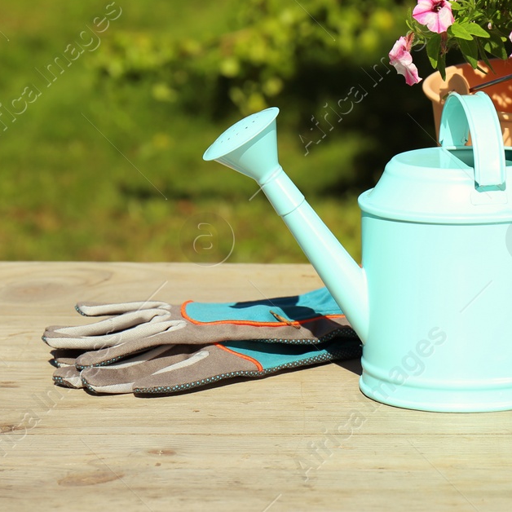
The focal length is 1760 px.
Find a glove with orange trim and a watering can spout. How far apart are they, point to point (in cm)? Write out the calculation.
Glove with orange trim: at (198, 342), depth ≈ 126.8 cm
Watering can spout: at (295, 212), depth ≈ 122.7 cm
Offset in the image plane ≈ 12.0 cm
Depth offset = 126.8 − 122.7 = 4.1 cm
Straight-line distance = √(offset in the image plane² + depth offset²) = √(12.0² + 4.1²) = 12.7 cm
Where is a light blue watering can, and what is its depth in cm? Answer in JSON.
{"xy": [454, 261], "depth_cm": 118.3}
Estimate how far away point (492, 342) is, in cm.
119.6
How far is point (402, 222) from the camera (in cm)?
119.1
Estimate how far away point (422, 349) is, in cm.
120.3
